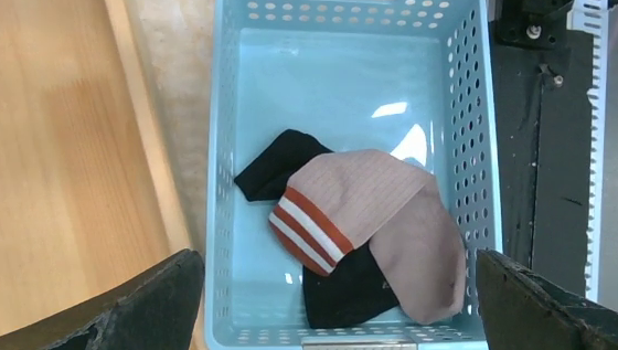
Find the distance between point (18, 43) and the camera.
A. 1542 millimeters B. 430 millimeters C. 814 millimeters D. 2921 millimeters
B
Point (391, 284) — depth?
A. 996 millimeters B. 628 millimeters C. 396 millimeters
C
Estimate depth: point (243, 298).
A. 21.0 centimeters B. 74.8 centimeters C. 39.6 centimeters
C
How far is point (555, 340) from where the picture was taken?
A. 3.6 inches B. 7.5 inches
A
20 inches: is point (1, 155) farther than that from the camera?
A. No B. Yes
A
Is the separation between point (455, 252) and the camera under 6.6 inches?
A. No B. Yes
A
